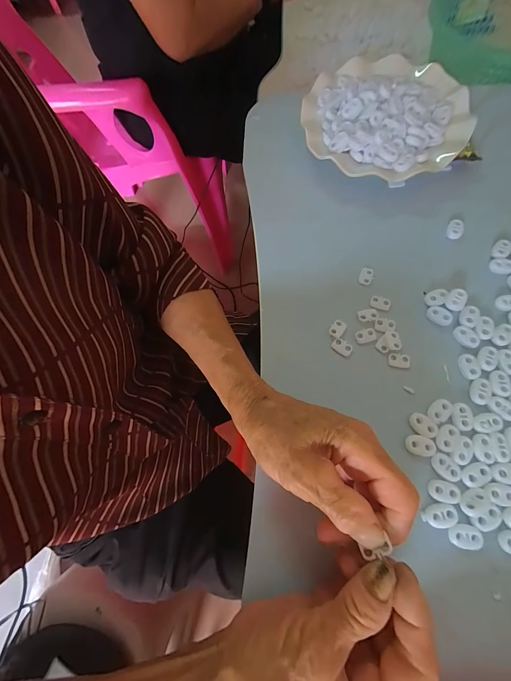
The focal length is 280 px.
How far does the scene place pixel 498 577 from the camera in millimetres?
196

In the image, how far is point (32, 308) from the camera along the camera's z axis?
0.570 ft

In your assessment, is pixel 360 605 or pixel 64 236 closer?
pixel 360 605

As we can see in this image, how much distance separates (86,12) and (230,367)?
3.155 ft

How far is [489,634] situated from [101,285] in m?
0.369

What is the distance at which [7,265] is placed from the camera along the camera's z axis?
6.27 inches

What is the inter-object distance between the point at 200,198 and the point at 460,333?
33.13 inches

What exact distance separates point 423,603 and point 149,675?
16.7 cm

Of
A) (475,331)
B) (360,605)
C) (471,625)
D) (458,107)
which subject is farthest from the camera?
(458,107)

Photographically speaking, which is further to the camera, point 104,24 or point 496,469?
point 104,24

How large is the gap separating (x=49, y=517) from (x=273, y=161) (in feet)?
1.453

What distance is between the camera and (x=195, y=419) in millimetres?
377

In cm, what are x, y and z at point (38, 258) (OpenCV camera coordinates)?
(-13.4, -5.1, 17.7)

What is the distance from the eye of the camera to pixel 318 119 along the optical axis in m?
0.325

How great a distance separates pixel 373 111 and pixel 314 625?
435 millimetres

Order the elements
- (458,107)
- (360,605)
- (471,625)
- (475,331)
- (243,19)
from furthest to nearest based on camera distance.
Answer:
1. (243,19)
2. (458,107)
3. (475,331)
4. (471,625)
5. (360,605)

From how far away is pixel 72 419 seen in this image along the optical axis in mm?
205

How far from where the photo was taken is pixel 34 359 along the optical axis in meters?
0.170

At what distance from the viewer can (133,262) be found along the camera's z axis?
24.9cm

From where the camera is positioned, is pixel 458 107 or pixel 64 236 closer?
pixel 64 236

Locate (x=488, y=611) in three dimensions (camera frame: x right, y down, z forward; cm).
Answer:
(15.7, 18.2, 19.1)

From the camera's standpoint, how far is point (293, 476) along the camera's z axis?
0.162 metres

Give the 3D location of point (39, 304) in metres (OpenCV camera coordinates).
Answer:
(-0.135, -0.022, 0.178)
